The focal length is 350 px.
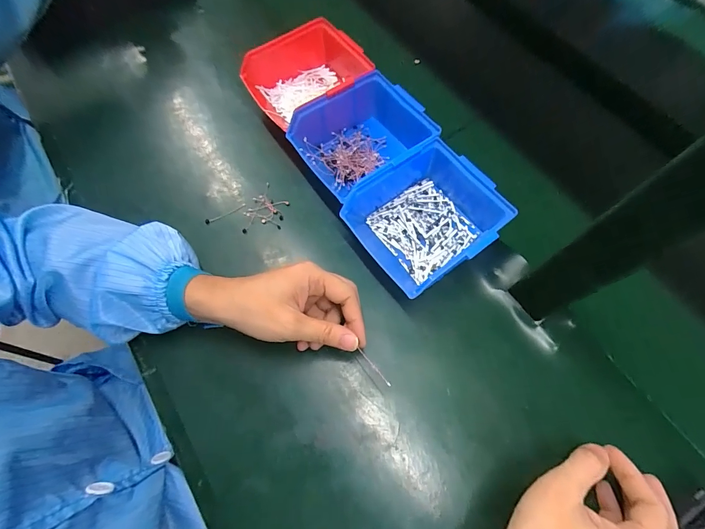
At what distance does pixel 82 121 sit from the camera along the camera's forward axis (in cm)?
48.8

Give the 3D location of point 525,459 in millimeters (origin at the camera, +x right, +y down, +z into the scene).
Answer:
(155, 175, 317)

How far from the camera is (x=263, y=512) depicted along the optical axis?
0.298 m

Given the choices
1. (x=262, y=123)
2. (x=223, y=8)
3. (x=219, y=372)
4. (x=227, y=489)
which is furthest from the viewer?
(x=223, y=8)

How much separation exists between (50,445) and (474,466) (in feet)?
1.135

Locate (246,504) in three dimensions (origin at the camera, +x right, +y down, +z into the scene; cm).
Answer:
(-8.9, 20.2, 29.9)

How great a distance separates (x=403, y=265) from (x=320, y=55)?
1.062 ft

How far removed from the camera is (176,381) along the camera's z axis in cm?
34.1

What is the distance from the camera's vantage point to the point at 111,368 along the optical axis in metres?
0.469

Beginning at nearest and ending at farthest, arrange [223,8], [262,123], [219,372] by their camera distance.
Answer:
[219,372]
[262,123]
[223,8]

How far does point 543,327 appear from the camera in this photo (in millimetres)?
363

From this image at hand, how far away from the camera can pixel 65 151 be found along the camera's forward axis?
46.1cm

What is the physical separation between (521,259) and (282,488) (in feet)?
1.070

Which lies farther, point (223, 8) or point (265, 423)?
point (223, 8)

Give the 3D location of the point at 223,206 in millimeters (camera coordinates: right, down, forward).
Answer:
(-153, -70, 422)

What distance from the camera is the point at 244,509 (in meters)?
0.298

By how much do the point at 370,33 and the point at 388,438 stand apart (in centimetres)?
85.0

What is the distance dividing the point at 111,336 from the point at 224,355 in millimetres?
102

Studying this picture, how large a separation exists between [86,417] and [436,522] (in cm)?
31.9

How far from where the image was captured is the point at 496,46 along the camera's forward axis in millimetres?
802

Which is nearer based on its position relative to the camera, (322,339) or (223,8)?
(322,339)

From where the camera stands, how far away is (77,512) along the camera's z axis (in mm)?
258
